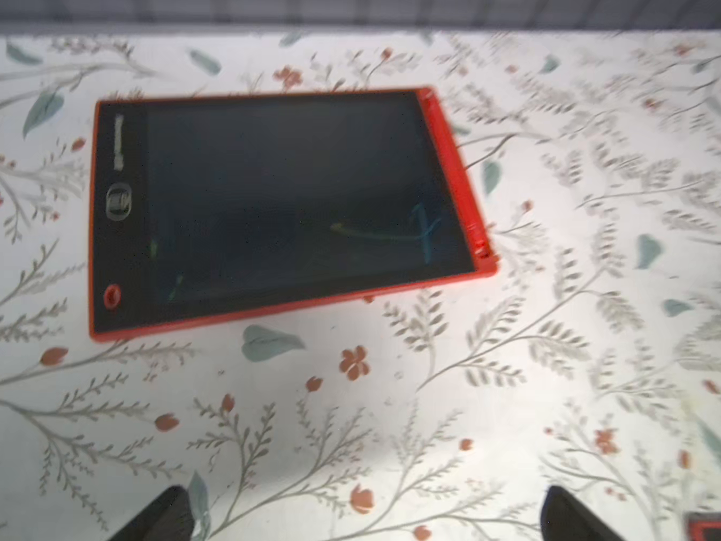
[request] Robot self-check: advance 7.3 cm in gripper direction; still short of the red tablet located at x=269, y=202? (yes/no)
[reply] Yes
[request] How far across, left or right, is the red tablet located at x=269, y=202 from the jaws? Roughly is fine.
[reply] Left by 6 cm
[request] In its own camera frame, must the tool tip rise or drop to point straight at the red tablet located at x=269, y=202?
[reply] Up
